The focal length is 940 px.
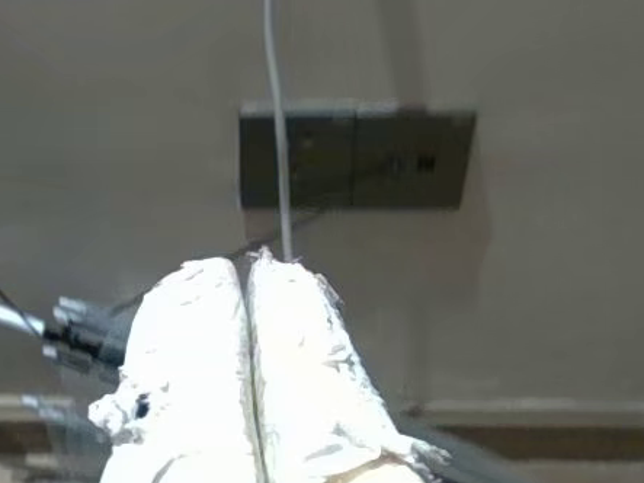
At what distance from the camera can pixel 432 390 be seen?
92.0cm

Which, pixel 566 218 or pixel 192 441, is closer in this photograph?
pixel 192 441

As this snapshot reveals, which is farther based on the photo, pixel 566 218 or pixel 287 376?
pixel 566 218

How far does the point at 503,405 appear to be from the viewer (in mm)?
935

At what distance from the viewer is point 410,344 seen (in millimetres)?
876

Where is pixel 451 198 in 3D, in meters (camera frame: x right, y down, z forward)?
(0.097, -0.030, 0.765)

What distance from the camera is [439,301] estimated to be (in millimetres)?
844

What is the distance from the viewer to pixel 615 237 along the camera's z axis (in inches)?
31.70

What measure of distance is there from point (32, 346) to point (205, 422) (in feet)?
2.635

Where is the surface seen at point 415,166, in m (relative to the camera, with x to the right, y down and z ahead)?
(0.067, -0.054, 0.742)

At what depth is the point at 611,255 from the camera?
2.679 ft

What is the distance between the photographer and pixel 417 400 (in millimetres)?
930

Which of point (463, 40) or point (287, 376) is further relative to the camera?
point (463, 40)

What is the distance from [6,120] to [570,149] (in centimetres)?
42.2

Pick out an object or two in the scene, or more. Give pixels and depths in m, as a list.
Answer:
- dark wall socket (359, 159): 0.735 m

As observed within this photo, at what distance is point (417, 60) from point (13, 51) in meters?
0.285

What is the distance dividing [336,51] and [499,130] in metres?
0.138

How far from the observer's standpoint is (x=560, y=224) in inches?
31.23
